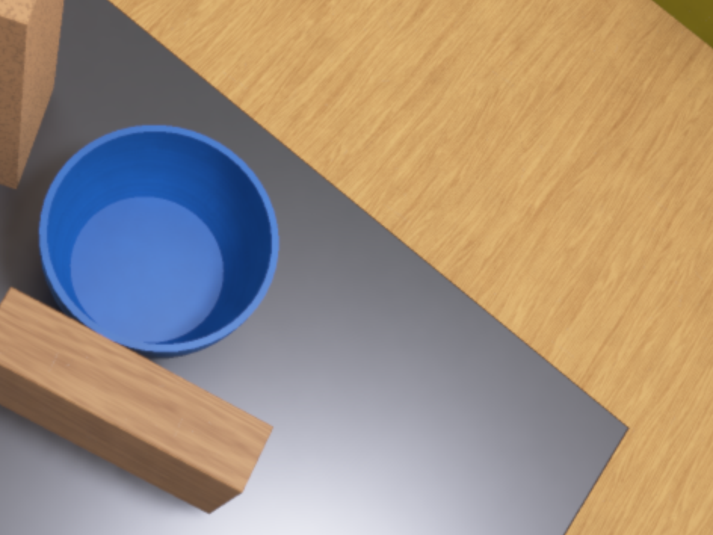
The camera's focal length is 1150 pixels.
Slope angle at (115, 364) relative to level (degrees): 0
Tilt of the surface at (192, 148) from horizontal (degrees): 85
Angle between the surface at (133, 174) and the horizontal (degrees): 68
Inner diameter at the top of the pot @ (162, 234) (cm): 13
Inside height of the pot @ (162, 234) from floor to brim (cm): 6
